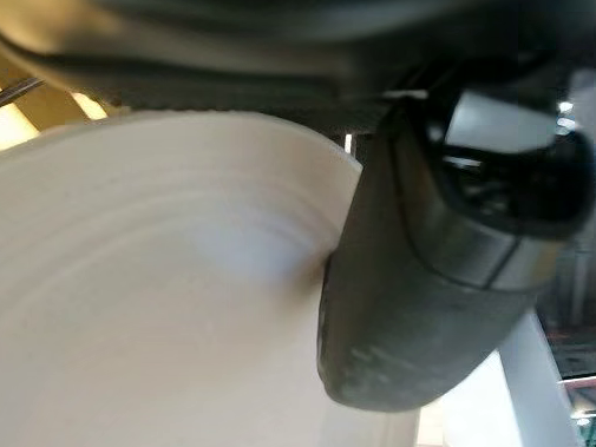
lens-to-spot at pixel 545,177 distance ... 5 cm
measured depth of the spot at pixel 369,132 ... 7 cm
farther target (the spot at pixel 105,252, the spot at pixel 406,127) ... the spot at pixel 105,252
the spot at pixel 463,368 distance to camera ... 8 cm
